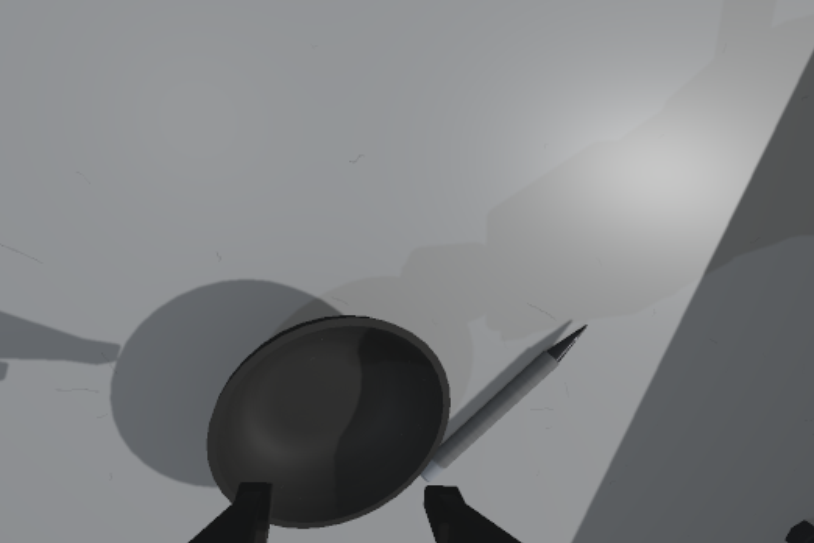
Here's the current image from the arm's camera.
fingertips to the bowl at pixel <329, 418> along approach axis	0.07 m
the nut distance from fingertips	0.39 m
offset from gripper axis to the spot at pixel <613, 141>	right: 0.11 m, up: 0.10 m
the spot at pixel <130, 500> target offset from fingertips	left: 0.08 m, down: 0.03 m, forward: 0.06 m
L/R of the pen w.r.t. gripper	right
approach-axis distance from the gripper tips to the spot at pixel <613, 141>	0.08 m
